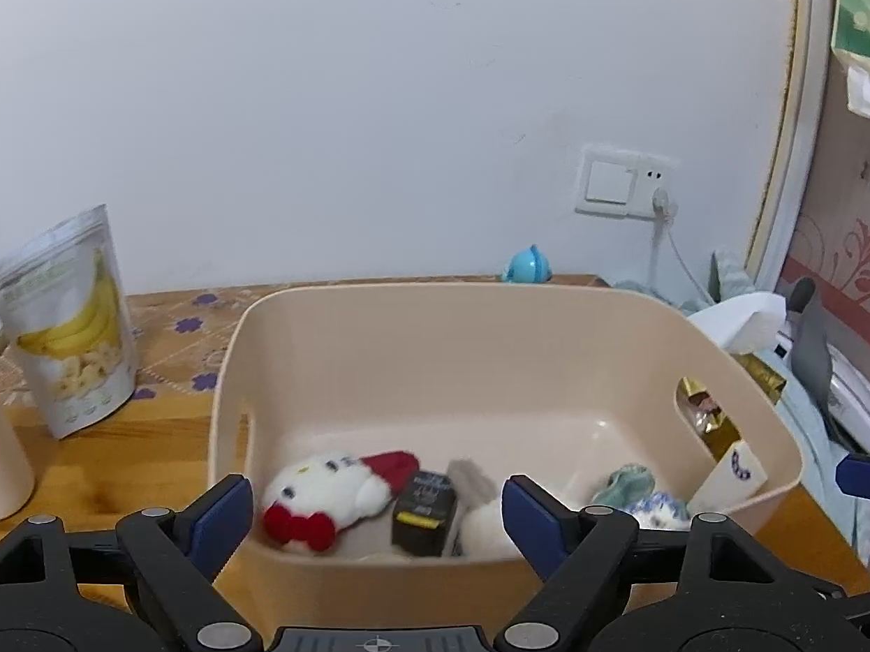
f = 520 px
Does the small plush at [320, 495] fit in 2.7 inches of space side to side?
Yes.
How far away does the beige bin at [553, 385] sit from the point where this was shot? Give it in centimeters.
Approximately 38.3 centimeters.
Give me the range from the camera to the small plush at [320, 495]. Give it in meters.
Approximately 0.276 meters.
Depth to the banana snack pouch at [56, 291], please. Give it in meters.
Approximately 0.327 meters.
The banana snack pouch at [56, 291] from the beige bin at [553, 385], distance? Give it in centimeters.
Approximately 37.9 centimeters.
